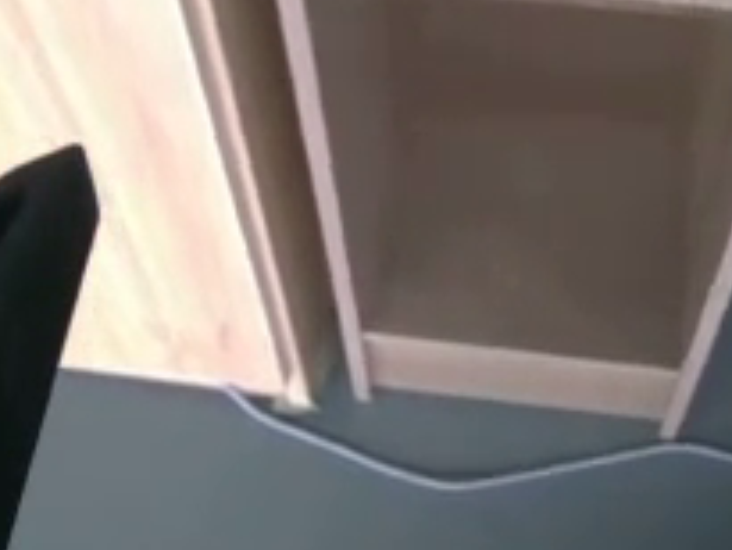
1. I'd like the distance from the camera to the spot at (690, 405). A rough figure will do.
112 cm
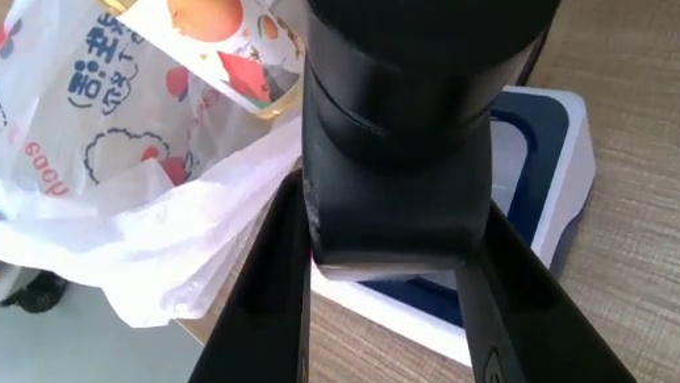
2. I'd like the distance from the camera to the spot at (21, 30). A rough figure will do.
29 cm
